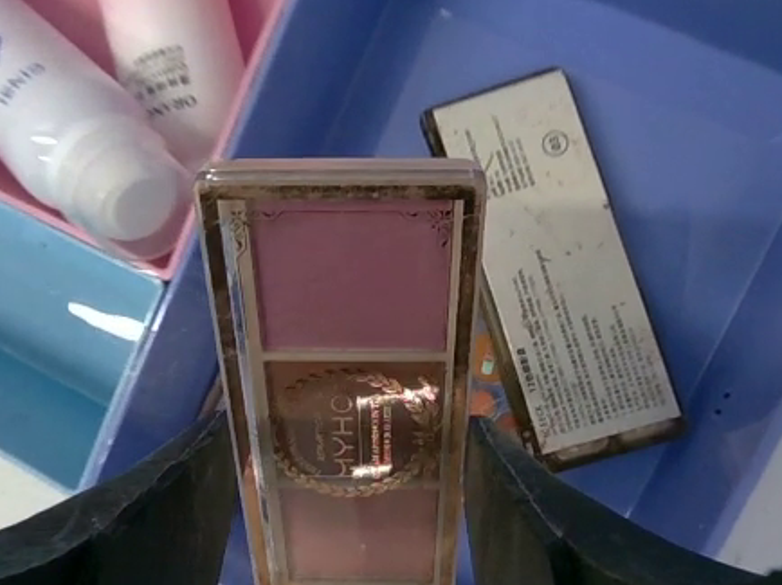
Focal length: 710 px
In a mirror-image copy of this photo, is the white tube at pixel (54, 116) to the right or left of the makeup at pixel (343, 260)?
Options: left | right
right

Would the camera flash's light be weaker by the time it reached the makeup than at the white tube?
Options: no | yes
no

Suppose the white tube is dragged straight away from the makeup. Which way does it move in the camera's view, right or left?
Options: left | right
left

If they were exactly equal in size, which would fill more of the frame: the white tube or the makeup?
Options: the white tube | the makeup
the makeup

